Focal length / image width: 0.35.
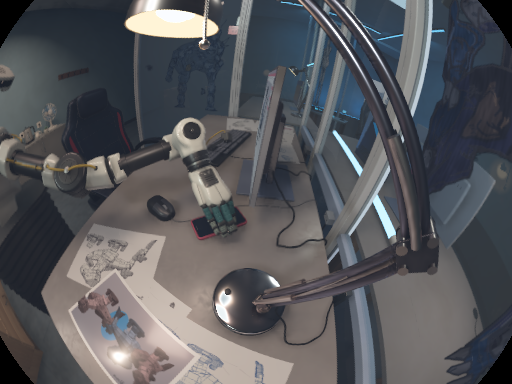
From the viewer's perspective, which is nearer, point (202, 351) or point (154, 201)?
point (202, 351)

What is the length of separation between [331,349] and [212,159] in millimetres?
732

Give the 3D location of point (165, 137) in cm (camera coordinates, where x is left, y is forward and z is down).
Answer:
(22.9, 39.3, -13.8)

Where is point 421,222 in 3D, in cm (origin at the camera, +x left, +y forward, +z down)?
(-9.9, 7.2, 1.8)

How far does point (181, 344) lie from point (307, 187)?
643 mm

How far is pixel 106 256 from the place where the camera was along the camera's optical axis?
318mm

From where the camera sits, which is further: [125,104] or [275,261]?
[125,104]

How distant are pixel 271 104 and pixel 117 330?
53.8 centimetres

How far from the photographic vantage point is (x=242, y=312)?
27.3 centimetres

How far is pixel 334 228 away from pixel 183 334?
0.52 m

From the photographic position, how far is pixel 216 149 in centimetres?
78.6

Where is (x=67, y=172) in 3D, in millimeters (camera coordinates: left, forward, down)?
(396, 218, -41)

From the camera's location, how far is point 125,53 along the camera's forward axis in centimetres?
230.5

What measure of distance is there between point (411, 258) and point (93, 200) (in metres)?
1.22

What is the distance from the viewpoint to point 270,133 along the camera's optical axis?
32.4 centimetres

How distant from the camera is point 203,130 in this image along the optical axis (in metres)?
0.38

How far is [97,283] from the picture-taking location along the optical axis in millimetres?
256

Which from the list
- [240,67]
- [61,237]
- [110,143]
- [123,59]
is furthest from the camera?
[123,59]

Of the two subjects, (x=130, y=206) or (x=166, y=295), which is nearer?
(x=166, y=295)

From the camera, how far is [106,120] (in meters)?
0.75

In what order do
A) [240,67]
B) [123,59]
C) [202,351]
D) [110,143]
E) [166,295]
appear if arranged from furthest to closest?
[123,59] → [240,67] → [110,143] → [166,295] → [202,351]

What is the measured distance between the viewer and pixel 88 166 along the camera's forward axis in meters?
0.26

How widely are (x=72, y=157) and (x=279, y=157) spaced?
32.03 inches
